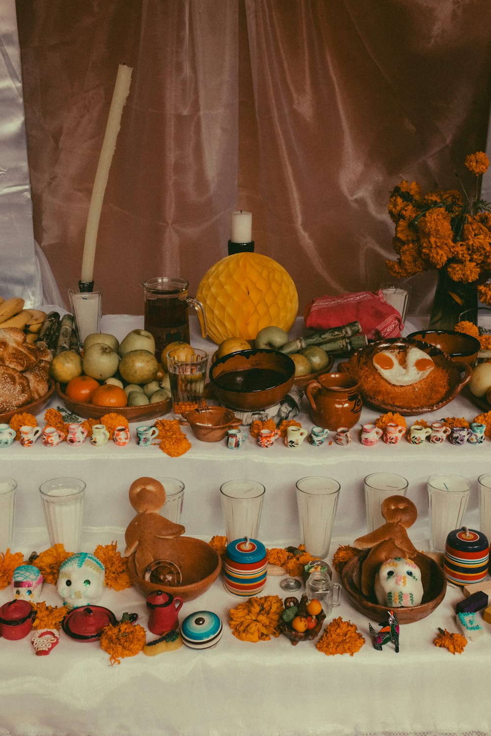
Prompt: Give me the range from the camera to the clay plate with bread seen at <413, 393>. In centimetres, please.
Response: Roughly 200.7 centimetres.

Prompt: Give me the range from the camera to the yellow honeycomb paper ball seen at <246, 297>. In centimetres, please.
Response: Roughly 224.1 centimetres.

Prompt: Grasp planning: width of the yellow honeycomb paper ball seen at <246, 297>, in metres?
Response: Around 0.202 metres across.

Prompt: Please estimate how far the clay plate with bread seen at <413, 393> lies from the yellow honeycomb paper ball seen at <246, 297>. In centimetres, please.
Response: That's roughly 43.8 centimetres.

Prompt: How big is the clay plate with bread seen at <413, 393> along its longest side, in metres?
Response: It comes to about 0.238 metres.

